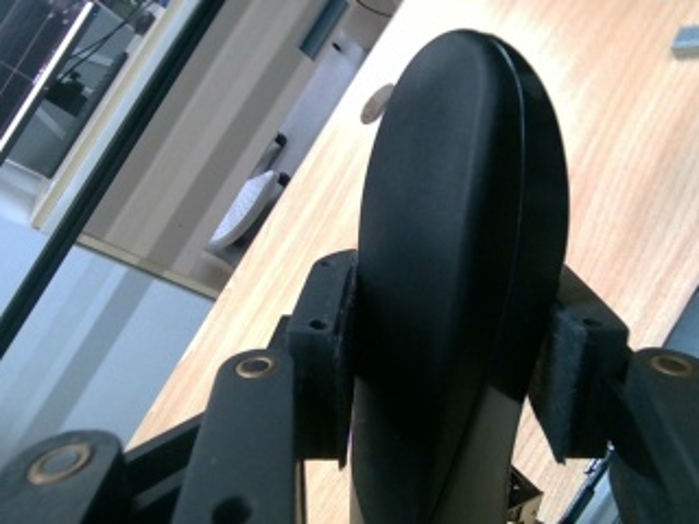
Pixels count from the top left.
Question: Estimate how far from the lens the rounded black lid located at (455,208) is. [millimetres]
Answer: 64 millimetres.

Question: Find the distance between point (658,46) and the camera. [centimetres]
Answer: 26 centimetres.

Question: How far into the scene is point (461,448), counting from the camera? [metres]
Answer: 0.07 metres.

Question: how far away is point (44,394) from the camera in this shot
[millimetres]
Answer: 1370 millimetres.

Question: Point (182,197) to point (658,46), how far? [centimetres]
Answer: 140 centimetres.

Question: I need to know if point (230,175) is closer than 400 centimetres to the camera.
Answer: Yes.

